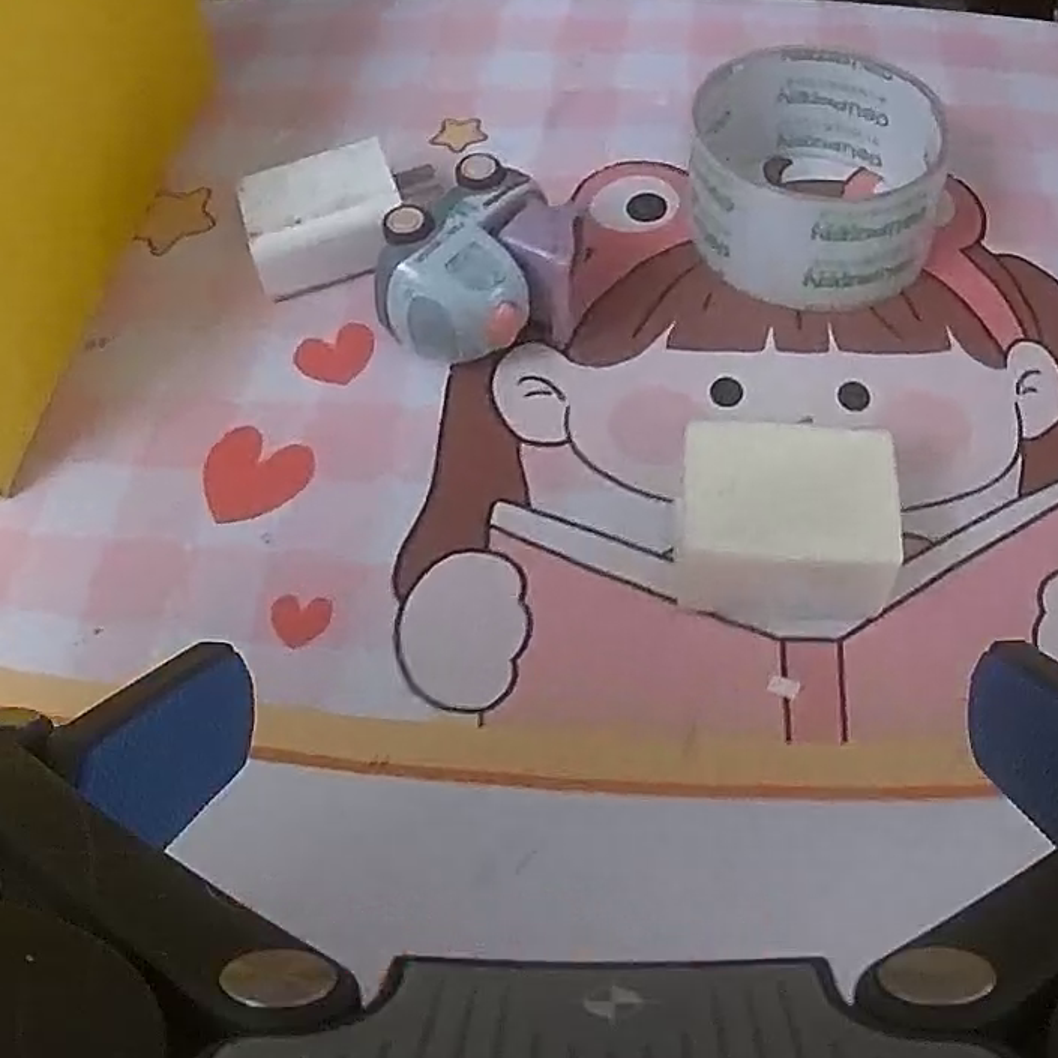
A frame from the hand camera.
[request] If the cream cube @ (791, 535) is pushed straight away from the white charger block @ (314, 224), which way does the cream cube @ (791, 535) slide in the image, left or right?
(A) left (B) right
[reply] (B)
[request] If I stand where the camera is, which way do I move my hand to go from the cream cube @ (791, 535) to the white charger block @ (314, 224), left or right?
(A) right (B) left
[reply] (B)
